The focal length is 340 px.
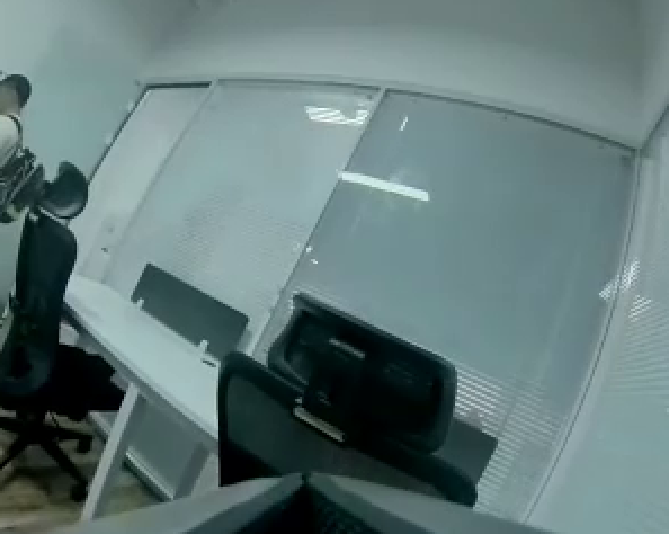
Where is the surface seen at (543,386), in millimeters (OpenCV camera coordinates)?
(778, 418, 1109)

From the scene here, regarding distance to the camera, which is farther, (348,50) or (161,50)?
(161,50)

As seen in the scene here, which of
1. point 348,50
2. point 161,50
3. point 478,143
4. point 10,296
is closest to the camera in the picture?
point 10,296

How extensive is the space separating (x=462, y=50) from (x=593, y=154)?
3.045 ft

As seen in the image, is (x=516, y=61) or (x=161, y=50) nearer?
(x=516, y=61)

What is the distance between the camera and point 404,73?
1.820 m

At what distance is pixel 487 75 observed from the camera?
1666 millimetres

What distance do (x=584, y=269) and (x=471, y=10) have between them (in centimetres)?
176.5

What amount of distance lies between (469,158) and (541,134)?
38.2cm

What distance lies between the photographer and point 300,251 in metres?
1.607

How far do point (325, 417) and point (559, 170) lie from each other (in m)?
1.516

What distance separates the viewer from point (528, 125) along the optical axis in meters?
1.505

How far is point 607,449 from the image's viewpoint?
0.940m

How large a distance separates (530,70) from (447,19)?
0.669 m

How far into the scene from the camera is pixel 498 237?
4.466ft

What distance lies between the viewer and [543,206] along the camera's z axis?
135.3 centimetres

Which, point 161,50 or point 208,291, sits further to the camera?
point 161,50

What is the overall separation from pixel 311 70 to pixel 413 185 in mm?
1108

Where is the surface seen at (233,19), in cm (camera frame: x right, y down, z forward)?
(-84.4, -221.7, 263.9)

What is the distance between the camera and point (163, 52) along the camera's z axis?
283.9 cm

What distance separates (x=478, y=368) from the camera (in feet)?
3.949

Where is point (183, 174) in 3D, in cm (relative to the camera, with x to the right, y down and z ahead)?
(-97.1, -62.1, 208.4)

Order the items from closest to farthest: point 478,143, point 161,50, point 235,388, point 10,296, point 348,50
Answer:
1. point 235,388
2. point 10,296
3. point 478,143
4. point 348,50
5. point 161,50
